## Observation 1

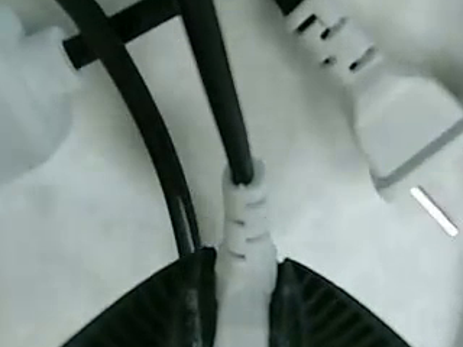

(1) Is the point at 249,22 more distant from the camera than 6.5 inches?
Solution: nope
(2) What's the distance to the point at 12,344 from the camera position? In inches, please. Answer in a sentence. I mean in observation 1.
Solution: It's about 6.5 inches away.
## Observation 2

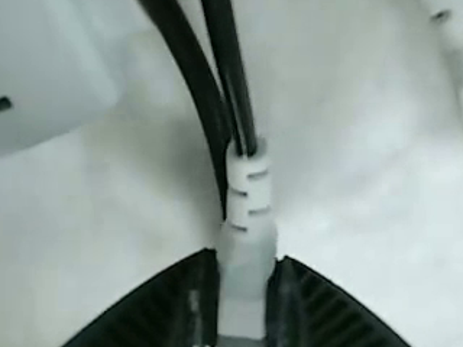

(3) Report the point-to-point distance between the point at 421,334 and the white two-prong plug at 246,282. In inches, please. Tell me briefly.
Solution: Approximately 2.0 inches.
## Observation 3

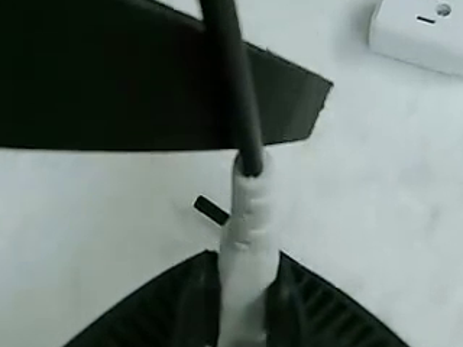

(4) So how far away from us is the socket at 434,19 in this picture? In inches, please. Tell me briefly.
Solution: 10.0 inches, roughly.
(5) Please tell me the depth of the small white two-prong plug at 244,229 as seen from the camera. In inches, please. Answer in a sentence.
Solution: I'd estimate 4.9 inches.
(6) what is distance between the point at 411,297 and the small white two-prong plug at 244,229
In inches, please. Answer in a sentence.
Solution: I get 4.9 inches.
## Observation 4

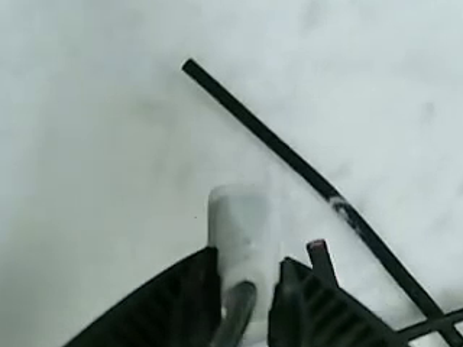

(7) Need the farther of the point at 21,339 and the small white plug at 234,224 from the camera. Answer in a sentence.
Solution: The point at 21,339 sits farther back.
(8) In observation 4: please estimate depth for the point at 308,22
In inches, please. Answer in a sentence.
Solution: The point at 308,22 sits about 9.7 inches away.
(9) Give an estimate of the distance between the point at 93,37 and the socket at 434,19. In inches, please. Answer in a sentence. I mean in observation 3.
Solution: My estimate is 7.8 inches.
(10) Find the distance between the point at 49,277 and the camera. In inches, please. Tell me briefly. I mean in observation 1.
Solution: Approximately 6.1 inches.
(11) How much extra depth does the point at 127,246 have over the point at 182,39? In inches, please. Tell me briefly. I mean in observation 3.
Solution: Roughly 6.1 inches farther from the camera.
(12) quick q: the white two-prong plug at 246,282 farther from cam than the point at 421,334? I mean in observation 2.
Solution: nope
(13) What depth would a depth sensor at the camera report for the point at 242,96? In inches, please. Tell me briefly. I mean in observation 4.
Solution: Estimated at 9.4 inches.
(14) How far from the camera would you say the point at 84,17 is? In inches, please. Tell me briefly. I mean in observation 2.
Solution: 4.1 inches or so.
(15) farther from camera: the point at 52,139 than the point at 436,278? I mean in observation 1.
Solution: nope
